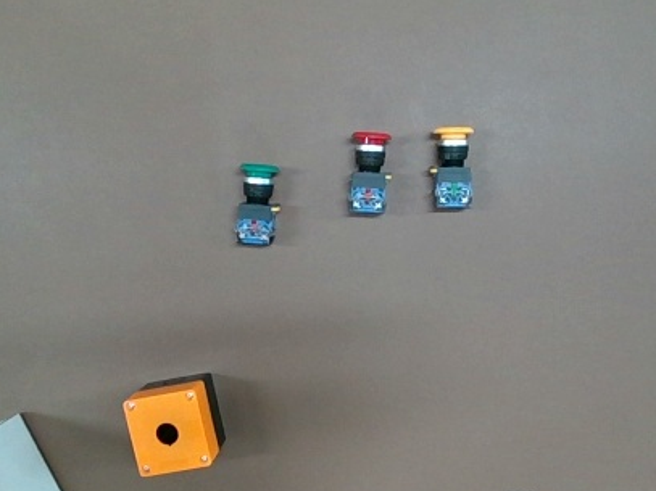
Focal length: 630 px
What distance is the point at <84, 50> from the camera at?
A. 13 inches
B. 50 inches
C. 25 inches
C
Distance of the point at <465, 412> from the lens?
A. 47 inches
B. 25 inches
B
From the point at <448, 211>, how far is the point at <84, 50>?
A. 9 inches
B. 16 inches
B
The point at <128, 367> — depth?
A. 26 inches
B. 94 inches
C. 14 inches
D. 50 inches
A
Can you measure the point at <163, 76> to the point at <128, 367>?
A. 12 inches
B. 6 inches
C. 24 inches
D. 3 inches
A
